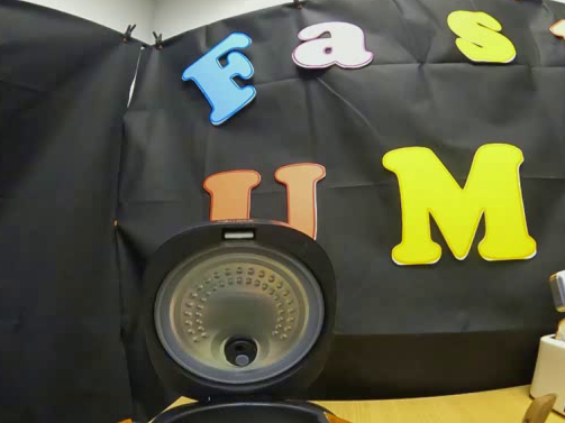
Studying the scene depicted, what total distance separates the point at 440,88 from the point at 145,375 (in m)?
1.175

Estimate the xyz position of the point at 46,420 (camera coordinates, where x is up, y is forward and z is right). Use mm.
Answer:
(-590, 611, -602)

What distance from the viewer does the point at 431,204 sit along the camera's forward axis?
0.748 m

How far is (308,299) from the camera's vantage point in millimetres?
383

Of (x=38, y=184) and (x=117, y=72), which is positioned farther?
(x=117, y=72)

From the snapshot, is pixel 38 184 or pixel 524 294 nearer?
pixel 524 294

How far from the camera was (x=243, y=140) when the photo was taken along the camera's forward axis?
3.160 feet

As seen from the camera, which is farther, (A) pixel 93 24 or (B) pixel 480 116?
(A) pixel 93 24

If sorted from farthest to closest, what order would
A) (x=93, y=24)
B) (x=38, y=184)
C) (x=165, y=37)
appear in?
(x=165, y=37) → (x=93, y=24) → (x=38, y=184)

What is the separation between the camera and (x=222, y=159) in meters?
0.966

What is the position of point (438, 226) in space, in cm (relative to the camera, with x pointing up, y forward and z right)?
(-2.4, 73.6, 34.6)

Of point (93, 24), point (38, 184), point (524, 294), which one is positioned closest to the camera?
point (524, 294)

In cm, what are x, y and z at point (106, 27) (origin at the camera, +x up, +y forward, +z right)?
(80.8, 102.7, -59.1)

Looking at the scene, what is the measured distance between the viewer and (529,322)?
62.4 cm

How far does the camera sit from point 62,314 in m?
0.755

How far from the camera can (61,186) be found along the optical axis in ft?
2.754

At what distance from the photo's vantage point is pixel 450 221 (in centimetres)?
72.5

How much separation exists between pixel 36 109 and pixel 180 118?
0.442 metres

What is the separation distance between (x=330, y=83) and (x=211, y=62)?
0.413 meters

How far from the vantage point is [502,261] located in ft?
2.195

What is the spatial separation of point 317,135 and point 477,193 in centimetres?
42.2

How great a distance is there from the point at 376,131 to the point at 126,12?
1.162 m

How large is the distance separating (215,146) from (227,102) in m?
0.163
